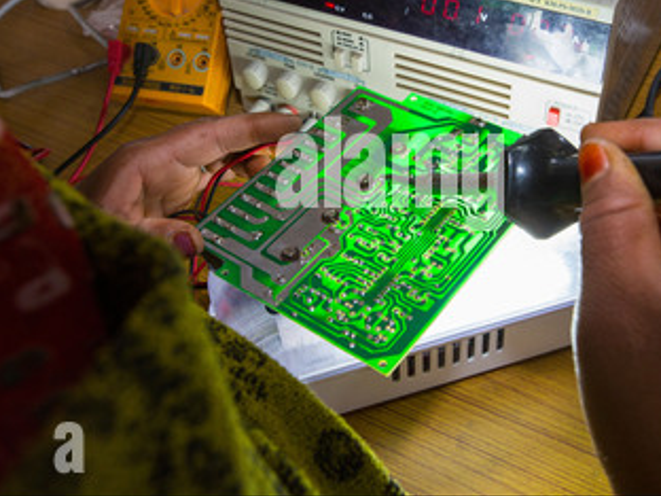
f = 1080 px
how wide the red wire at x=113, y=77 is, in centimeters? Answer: approximately 0.5 centimeters
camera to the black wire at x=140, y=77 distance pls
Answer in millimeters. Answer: approximately 775 millimeters
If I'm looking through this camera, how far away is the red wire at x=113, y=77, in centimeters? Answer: approximately 78.6 centimeters
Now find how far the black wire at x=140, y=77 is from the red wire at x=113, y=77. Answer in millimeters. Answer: approximately 25 millimeters
